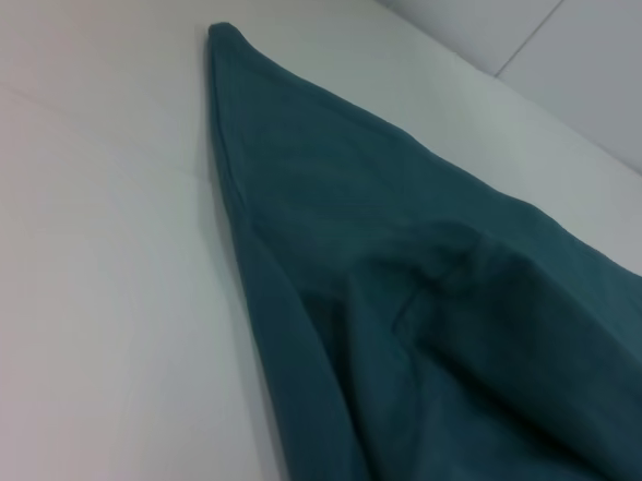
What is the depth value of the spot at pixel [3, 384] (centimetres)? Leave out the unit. 19.1
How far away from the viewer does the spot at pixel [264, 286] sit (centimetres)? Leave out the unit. 28.9
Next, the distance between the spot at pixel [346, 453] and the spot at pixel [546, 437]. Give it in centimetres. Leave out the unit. 13.8
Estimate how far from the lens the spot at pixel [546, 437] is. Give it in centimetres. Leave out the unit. 33.8
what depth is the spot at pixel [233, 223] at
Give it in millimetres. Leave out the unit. 315
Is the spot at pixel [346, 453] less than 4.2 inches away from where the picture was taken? nope
